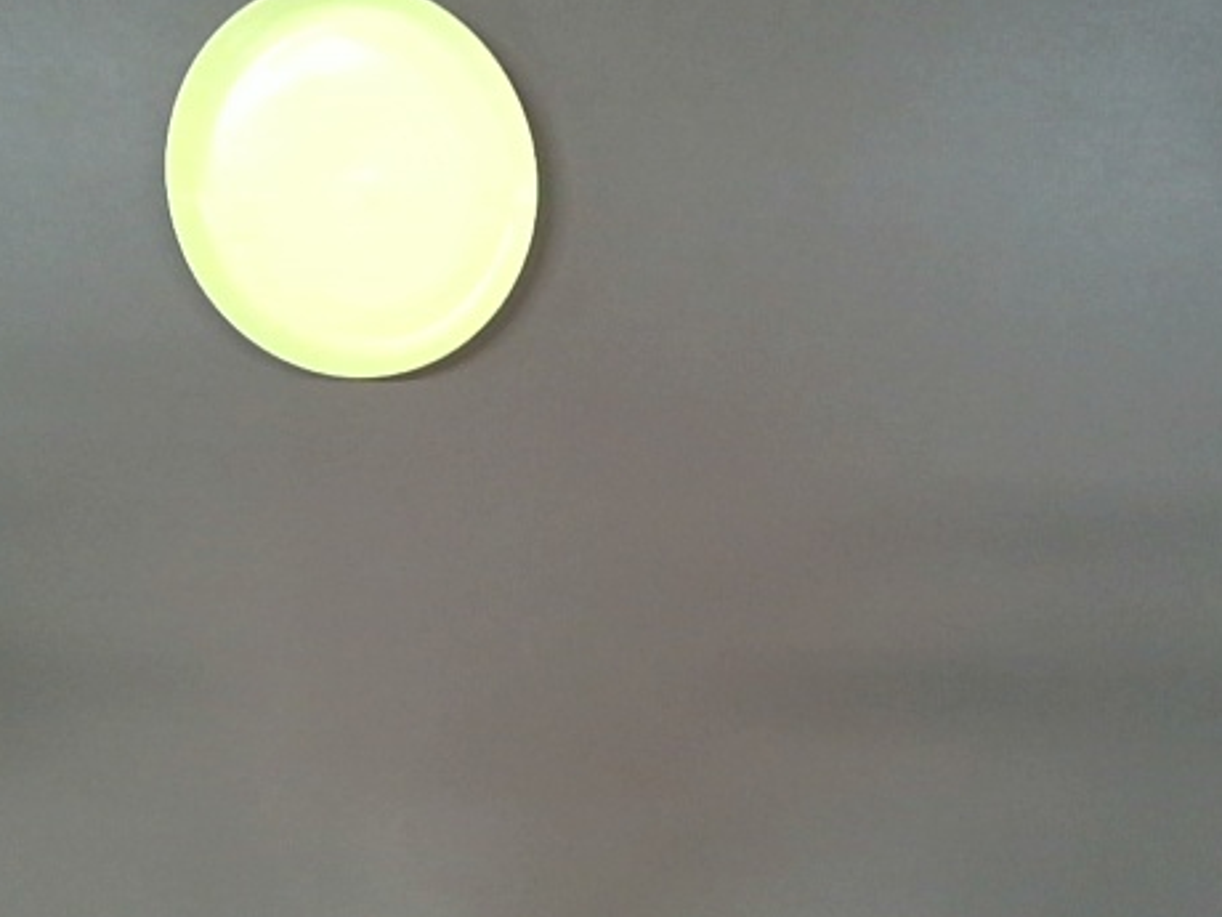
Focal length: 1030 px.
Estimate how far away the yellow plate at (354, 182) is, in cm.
48.1
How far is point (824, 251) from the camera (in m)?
0.524
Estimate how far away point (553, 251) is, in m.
0.528
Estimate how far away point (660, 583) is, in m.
0.585
